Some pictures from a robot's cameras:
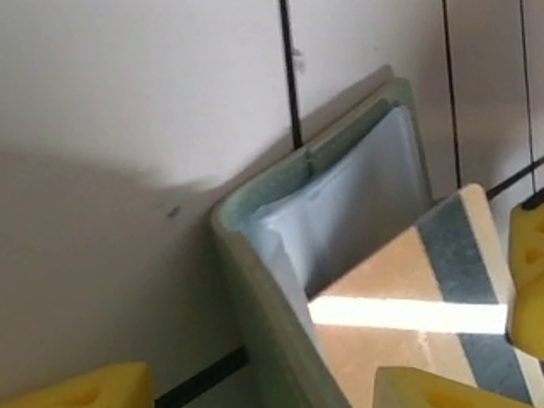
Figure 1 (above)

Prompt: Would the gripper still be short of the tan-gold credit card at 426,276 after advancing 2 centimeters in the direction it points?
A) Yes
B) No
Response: A)

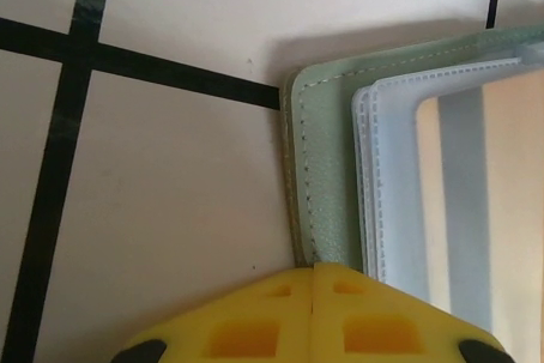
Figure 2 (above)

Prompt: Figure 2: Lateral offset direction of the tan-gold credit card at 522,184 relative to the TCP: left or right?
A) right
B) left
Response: A)

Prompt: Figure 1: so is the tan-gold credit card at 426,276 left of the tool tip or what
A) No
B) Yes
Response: A)

